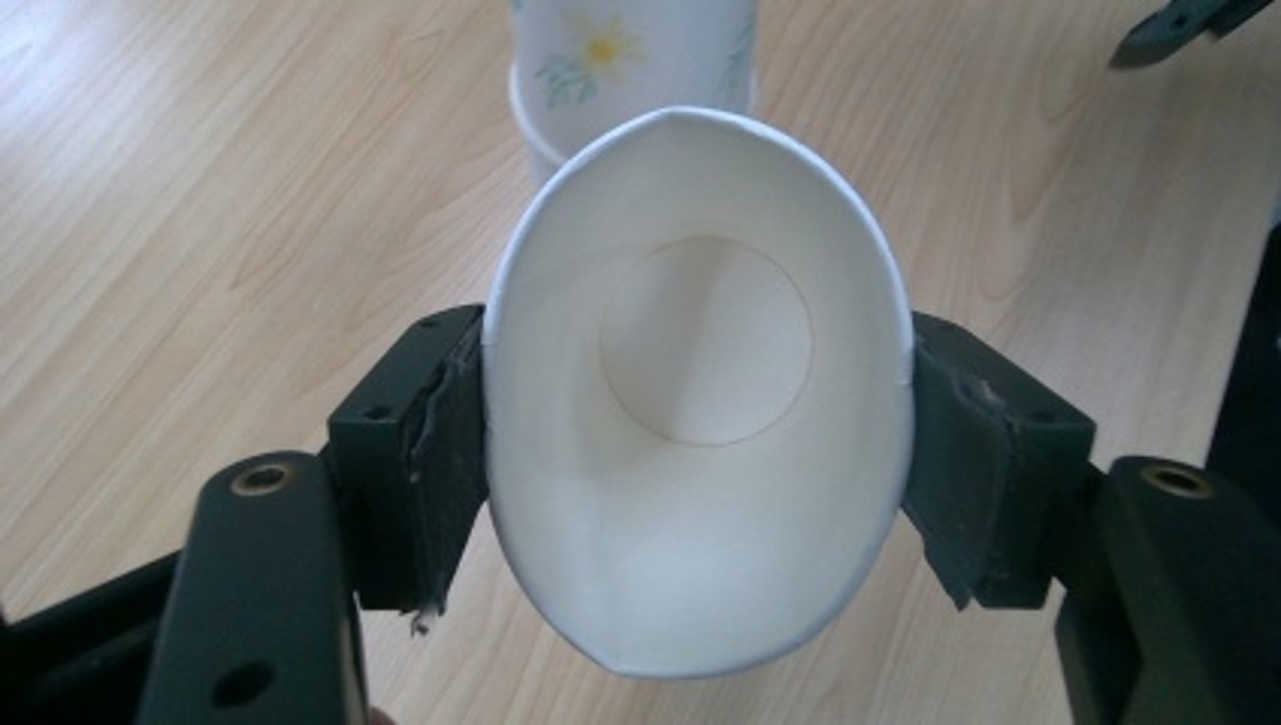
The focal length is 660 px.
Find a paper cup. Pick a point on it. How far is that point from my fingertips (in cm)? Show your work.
Where the fingertips would meet: pixel (698, 374), depth: about 11.2 cm
Paper cup: pixel (696, 339), depth: about 11.6 cm
Ahead = object depth - fingertip depth = 11.6 - 11.2 = 0.4 cm
Right of the fingertips: about 0.0 cm
Down from the fingertips: about -0.6 cm
Distance = sqrt(ahead^2 + right^2 + down^2) = sqrt(0.4^2 + 0.0^2 + (-0.6)^2) = 0.7 cm
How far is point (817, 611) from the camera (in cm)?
9.3
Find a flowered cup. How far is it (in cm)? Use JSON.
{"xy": [620, 58], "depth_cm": 14.6}
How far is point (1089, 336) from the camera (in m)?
0.274
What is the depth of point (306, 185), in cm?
29.2
